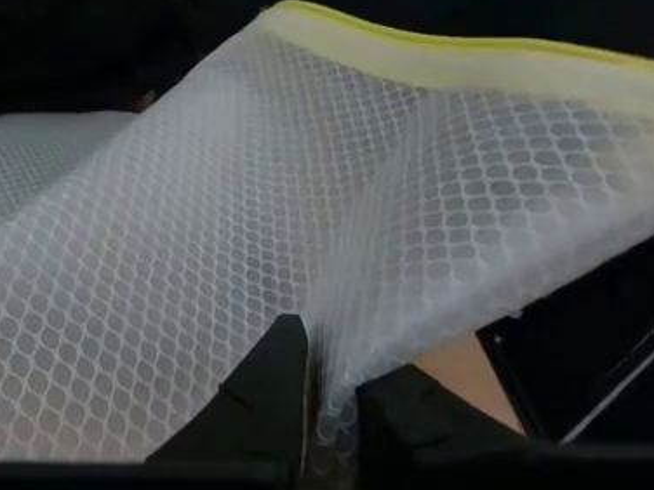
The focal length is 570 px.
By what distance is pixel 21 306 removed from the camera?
133 mm

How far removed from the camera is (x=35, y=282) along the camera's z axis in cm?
13.8

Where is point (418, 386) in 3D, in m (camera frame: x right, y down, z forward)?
(0.011, 0.018, 0.075)

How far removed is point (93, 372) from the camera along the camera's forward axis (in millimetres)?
133

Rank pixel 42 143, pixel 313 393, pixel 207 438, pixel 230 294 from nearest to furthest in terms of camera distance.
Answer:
pixel 207 438 → pixel 313 393 → pixel 230 294 → pixel 42 143

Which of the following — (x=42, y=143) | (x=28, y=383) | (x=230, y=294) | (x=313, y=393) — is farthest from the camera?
(x=42, y=143)

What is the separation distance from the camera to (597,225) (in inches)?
3.67

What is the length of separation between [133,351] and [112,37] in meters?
0.229

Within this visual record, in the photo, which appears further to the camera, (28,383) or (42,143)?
(42,143)

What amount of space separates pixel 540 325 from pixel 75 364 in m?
0.709

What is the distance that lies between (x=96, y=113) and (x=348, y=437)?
0.939 ft

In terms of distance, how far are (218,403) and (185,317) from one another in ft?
0.280

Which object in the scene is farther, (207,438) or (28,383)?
(28,383)

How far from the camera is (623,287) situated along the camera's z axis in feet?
2.397

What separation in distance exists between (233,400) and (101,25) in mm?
291

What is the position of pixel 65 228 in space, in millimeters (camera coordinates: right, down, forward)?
(-74, -5, 150)

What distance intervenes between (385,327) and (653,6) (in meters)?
0.635

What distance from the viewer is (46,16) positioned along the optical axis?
0.272 meters

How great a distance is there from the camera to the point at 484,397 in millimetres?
338

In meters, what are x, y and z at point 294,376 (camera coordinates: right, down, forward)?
(-0.005, 0.018, 0.077)

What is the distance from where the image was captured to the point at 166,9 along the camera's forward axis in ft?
1.070

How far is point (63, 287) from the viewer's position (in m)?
0.140

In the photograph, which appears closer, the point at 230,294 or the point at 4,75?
the point at 230,294
